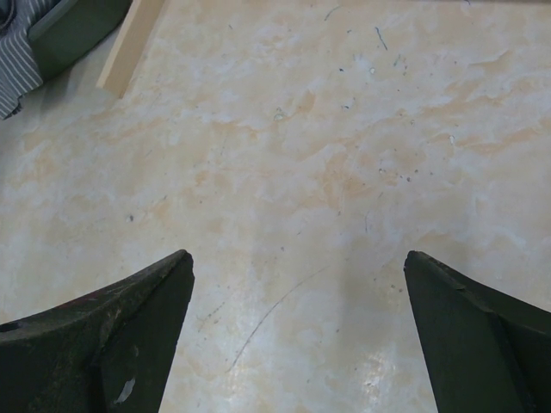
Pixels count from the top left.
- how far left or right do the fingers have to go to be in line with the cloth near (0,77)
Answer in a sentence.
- The horizontal offset in the image from the tool tip to the cloth near (0,77) is 0.317 metres left.
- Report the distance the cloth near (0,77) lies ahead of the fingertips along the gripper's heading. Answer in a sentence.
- The approach depth from the fingertips to the cloth near (0,77) is about 0.271 metres.
